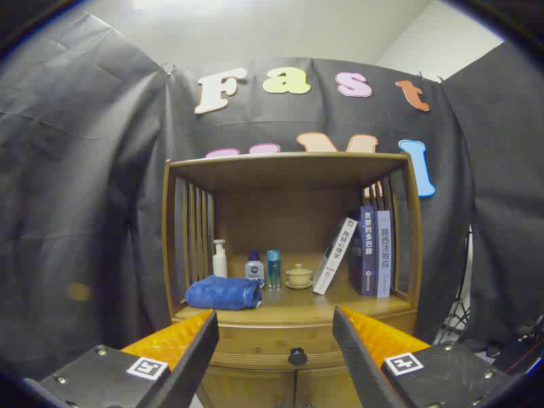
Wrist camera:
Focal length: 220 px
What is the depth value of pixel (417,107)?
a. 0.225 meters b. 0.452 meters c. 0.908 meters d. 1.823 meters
c. 0.908 meters
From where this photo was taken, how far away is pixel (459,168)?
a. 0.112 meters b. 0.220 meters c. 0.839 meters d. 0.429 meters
c. 0.839 meters
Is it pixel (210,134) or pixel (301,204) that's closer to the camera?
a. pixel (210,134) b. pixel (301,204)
b. pixel (301,204)
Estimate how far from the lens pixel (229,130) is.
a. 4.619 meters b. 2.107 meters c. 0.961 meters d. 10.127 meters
c. 0.961 meters
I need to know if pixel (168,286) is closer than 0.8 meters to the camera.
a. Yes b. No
a. Yes
